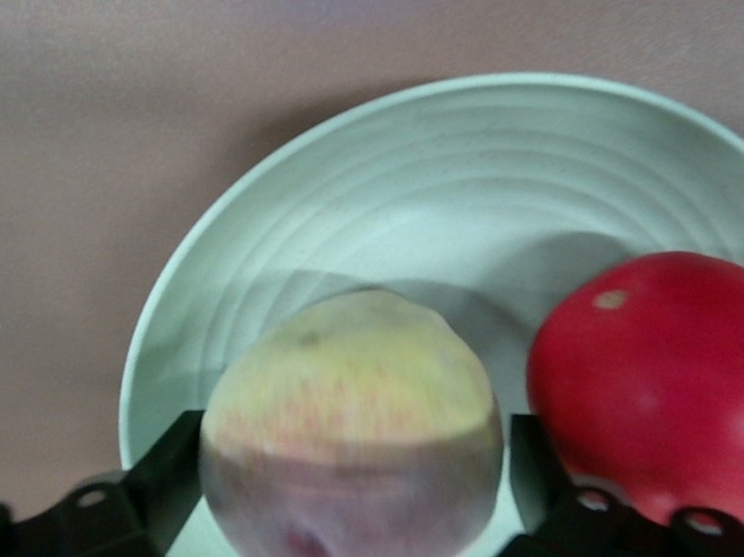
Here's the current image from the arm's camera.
Question: What three-part shift, in the hand's frame, reaches the pomegranate at 684,376 (millimeters)? A rough figure will do.
Answer: 71 millimeters right, 36 millimeters up, 51 millimeters back

Question: How do I reposition the tool tip sideways and up or down so it's aimed at the green plate at 409,182 (millimeters)? A rough figure will do.
Answer: 14 millimeters right, 77 millimeters up

Question: What is the depth value of the peach at 353,430 (millimeters)? A rough figure will do.
Answer: 115 millimeters

Question: How far is the green plate at 409,182 from where the picture was taken (millimeters)? A rough figure will do.
Answer: 157 millimeters

